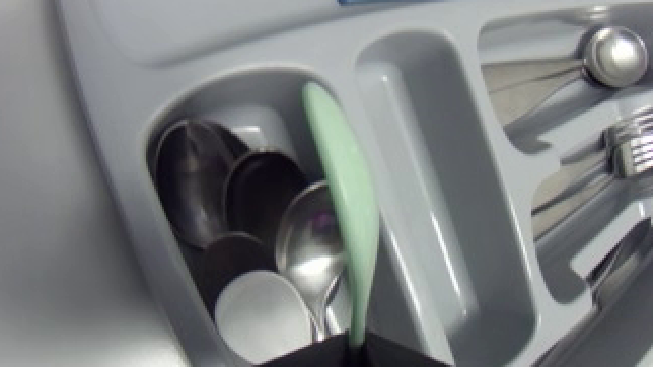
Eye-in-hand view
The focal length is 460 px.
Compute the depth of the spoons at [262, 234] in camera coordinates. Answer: Roughly 13.5 centimetres
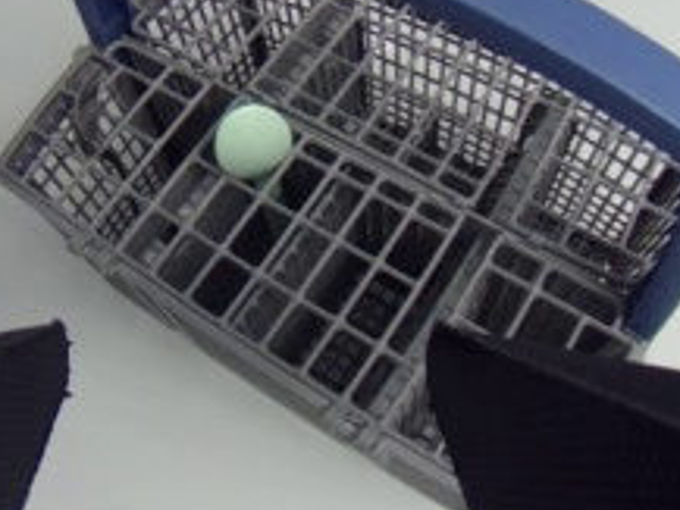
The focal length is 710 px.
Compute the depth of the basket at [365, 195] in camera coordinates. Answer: Roughly 22.4 centimetres
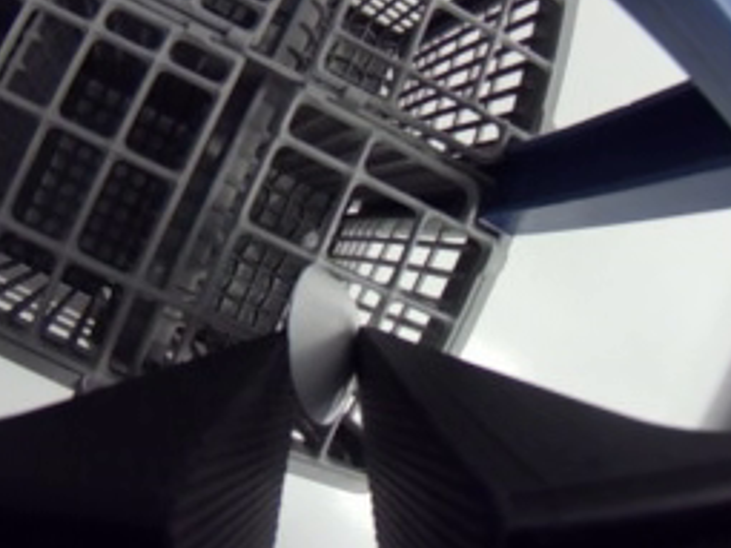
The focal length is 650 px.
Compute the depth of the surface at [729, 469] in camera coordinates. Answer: Roughly 4.4 centimetres
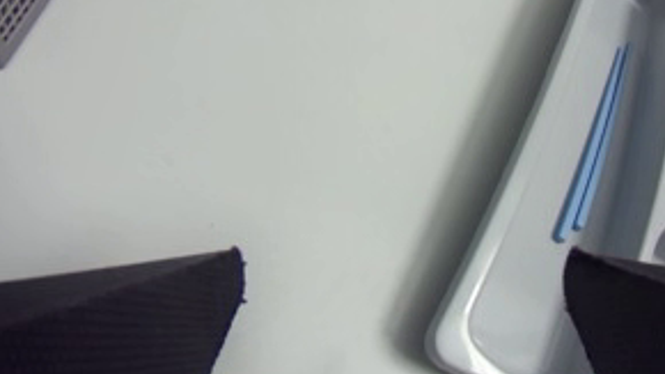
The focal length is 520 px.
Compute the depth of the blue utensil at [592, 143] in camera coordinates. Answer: Roughly 29.7 centimetres
